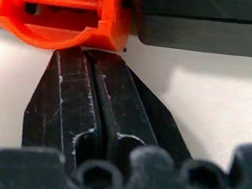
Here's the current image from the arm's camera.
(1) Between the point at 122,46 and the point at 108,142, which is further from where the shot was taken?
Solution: point at 122,46
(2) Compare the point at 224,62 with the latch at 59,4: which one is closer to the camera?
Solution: latch at 59,4
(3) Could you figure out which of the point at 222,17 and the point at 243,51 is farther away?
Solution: point at 243,51
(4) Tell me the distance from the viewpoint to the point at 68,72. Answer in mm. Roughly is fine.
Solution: 77
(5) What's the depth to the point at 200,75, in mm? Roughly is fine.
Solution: 100
